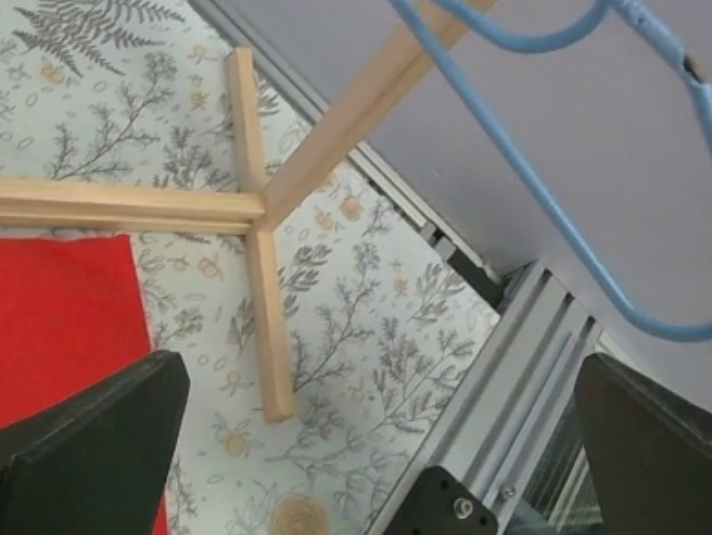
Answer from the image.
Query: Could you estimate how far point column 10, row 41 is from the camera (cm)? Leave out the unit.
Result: 47.5
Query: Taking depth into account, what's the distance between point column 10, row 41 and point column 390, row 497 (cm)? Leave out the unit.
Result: 39.3
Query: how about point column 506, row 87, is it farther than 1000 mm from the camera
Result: no
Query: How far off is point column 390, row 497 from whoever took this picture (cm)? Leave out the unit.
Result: 48.3
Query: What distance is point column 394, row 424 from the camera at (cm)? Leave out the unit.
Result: 50.6
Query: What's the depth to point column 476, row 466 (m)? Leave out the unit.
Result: 0.522
